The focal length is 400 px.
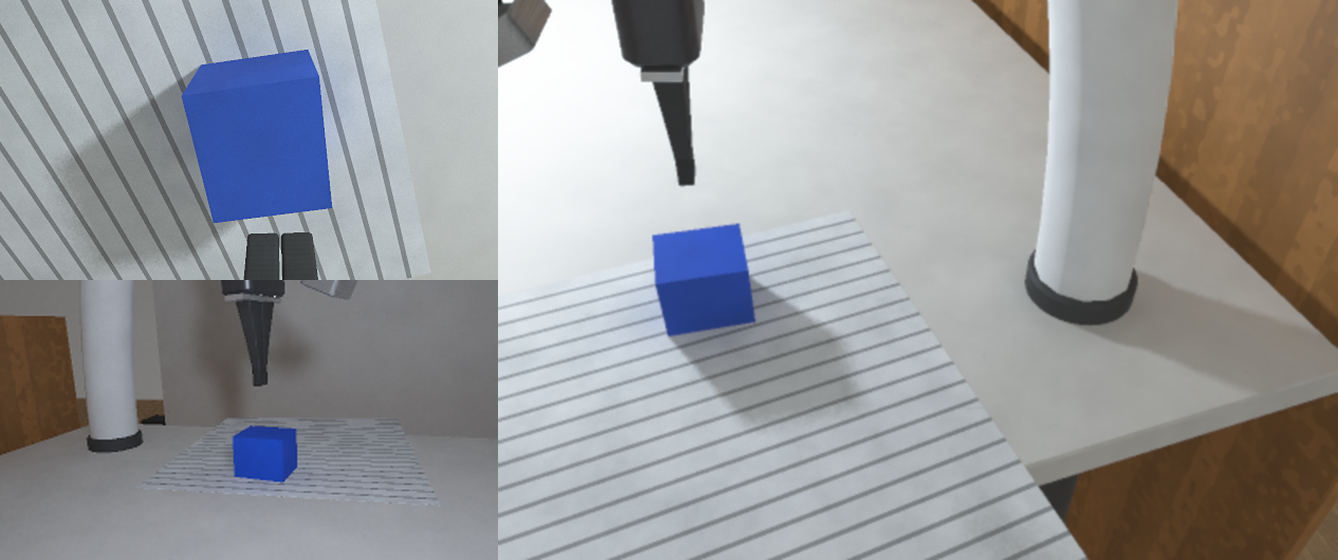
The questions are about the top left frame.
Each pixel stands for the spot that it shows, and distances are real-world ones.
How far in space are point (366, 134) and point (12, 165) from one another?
21.1 centimetres

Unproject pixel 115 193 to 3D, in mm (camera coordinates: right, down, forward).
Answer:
(-82, 33, 255)

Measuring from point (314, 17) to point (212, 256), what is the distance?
0.167 m

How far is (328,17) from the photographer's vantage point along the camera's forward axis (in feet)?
0.670

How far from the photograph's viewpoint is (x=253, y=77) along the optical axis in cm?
17.8

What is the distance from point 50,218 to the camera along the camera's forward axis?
265 mm

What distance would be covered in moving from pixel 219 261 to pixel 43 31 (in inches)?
6.82

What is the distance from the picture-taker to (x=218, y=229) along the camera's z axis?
26.3cm

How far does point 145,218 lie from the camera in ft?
0.858

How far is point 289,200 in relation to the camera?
189 mm

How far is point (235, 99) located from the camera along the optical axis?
169 millimetres

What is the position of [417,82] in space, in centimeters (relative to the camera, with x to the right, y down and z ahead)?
(9.3, -3.2, 21.7)

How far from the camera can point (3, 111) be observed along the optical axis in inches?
9.25

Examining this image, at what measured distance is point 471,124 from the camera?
22.5 cm

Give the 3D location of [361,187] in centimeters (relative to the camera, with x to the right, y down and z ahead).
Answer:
(7.1, 3.0, 24.5)
